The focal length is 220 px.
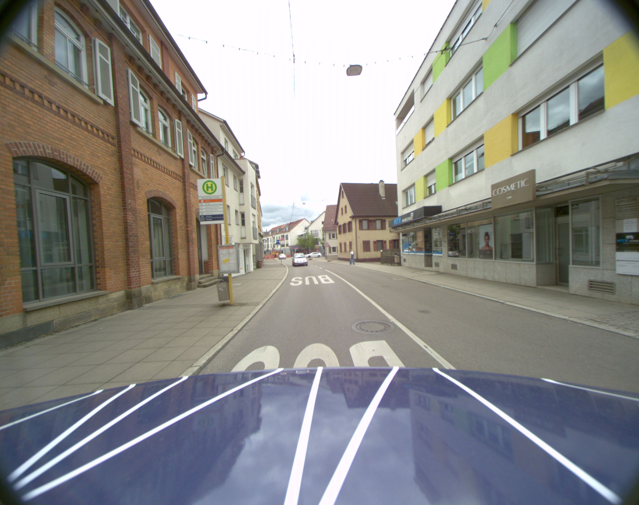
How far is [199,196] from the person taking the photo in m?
6.69

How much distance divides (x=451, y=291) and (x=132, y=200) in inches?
436

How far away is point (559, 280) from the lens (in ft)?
23.1

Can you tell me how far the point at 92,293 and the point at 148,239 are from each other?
2.69 meters

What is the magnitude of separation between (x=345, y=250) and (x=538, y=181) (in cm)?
2607

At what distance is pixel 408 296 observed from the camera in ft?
25.3

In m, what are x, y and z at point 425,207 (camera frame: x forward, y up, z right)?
(12.22, 2.58, 5.69)

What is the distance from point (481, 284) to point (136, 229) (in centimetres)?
1244

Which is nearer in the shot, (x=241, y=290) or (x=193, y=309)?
(x=193, y=309)

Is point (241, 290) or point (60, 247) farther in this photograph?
point (241, 290)

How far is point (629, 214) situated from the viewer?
4.89m

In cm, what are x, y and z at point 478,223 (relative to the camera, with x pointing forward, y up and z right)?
(1065, 151, 747)

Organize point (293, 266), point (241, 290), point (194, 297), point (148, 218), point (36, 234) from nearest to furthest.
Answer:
point (36, 234), point (148, 218), point (194, 297), point (241, 290), point (293, 266)

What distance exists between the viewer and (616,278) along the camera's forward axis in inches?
203

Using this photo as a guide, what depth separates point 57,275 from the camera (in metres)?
5.08

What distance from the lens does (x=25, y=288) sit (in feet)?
15.5

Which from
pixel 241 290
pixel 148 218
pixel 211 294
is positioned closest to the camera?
pixel 148 218

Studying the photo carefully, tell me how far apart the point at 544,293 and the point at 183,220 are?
13.5 m

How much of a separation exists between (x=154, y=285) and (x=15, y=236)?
3761mm

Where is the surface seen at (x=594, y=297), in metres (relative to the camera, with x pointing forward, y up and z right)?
(5.61, -1.05, 6.83)

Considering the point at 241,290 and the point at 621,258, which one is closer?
the point at 621,258

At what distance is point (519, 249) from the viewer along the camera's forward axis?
2581 centimetres

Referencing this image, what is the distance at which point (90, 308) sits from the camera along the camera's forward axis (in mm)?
5563
